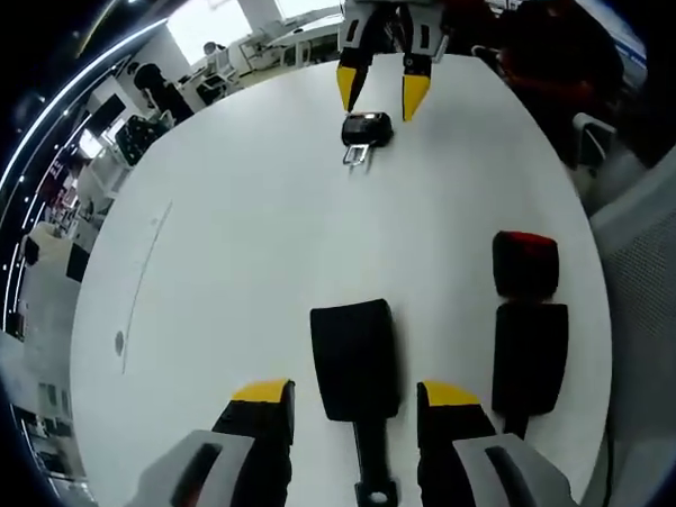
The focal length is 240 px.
Input: What's the distance to the spot at pixel (404, 224) from the camera position? No need to be exact. Say it as you would aloud.
Output: eight inches
Input: The spot at pixel (404, 224) to the spot at pixel (350, 77), how far? No need to be exact. Say it as you would aloud.
Output: six inches
Input: How much more distant from the viewpoint is the spot at pixel (200, 254) than the spot at pixel (368, 260)? No need to be exact. Say it as you would aloud.
Output: two inches
Input: Where along the depth axis is the spot at pixel (350, 77), counting from the camera? No need to be exact. Say it as you would aloud.
Output: seven inches
Input: From where this photo was taken, how far away is the spot at pixel (382, 266)? No need to be exact. Say it as you would aloud.
Output: seven inches
